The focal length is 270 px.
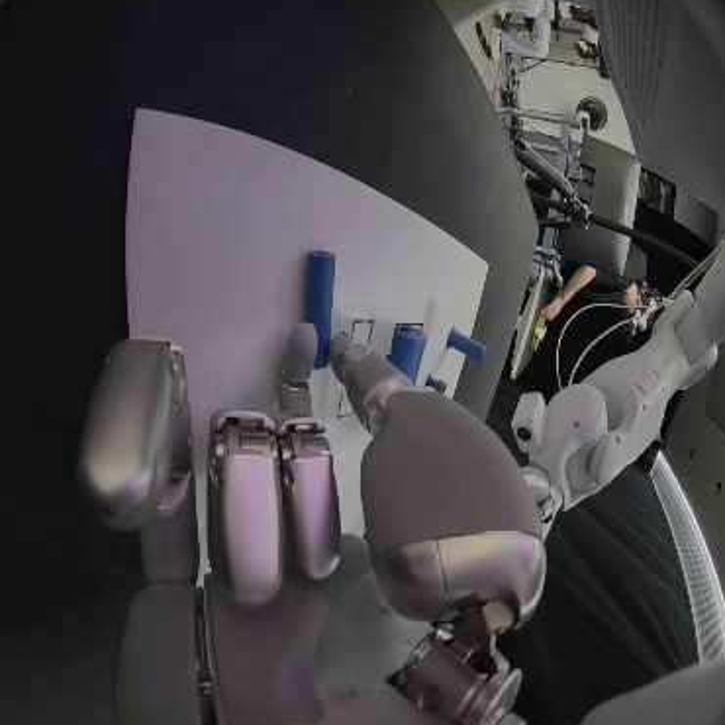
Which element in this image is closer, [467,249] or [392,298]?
[392,298]

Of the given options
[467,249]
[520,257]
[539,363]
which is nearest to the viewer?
[467,249]

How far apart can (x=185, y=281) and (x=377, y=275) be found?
120 mm

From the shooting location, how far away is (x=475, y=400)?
523 mm

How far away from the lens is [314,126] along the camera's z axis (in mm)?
111

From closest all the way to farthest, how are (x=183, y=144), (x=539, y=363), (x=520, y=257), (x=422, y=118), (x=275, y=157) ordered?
(x=183, y=144) < (x=275, y=157) < (x=422, y=118) < (x=520, y=257) < (x=539, y=363)

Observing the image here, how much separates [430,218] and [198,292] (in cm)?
18.5

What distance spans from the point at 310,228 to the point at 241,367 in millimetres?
66

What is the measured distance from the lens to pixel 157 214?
0.073m

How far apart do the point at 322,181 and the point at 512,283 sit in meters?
0.507

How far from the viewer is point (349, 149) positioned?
0.432ft

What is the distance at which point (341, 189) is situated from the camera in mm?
132

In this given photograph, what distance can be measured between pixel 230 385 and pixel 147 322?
0.048 meters

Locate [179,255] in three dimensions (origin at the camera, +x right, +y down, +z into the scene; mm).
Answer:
(-70, -35, 84)

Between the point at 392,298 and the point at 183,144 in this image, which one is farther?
the point at 392,298

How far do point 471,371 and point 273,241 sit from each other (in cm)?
39.6

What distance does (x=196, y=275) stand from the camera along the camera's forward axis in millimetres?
92

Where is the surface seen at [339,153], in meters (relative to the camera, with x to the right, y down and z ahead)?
(-0.011, -0.091, 0.127)

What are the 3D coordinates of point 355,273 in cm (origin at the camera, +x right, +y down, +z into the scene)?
(-0.4, -4.4, 16.0)

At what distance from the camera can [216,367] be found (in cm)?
11.0

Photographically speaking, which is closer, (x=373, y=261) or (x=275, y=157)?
(x=275, y=157)

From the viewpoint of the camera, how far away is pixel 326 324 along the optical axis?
136 mm

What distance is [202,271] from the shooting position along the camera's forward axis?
0.093m
